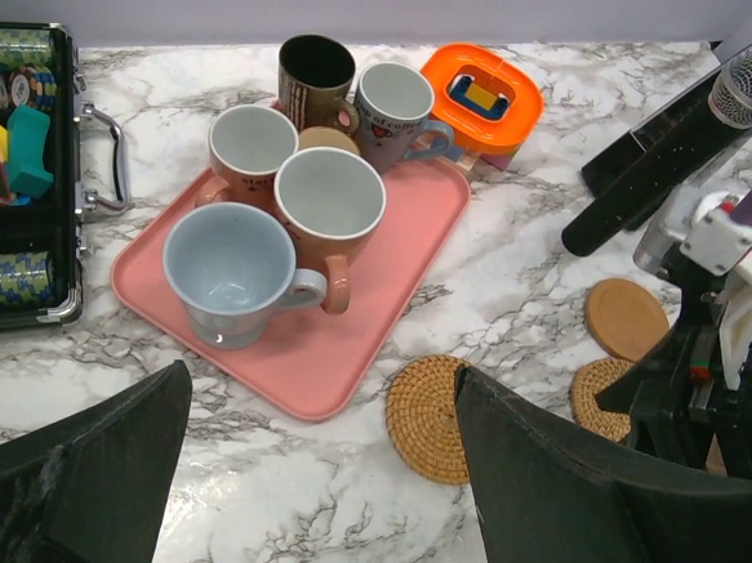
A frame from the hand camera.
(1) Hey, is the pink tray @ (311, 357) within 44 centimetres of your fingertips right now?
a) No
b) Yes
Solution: b)
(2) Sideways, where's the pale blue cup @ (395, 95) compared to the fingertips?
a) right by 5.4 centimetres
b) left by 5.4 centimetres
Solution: a)
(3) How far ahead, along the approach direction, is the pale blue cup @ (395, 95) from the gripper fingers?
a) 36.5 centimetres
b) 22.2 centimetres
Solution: a)
